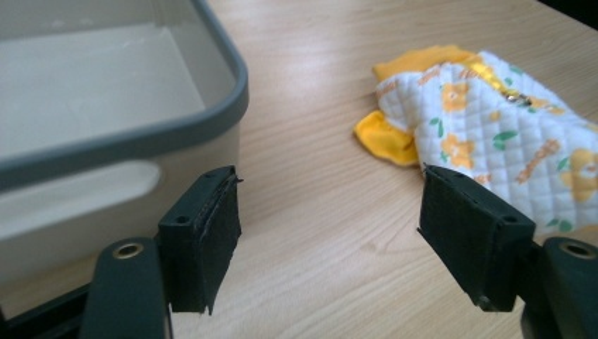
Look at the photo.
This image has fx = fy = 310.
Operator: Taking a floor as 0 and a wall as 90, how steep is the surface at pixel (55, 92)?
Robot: 2°
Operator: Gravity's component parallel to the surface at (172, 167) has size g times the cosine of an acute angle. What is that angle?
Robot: 6°
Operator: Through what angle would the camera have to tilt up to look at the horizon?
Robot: 52°
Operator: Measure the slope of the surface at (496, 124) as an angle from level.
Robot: 51°
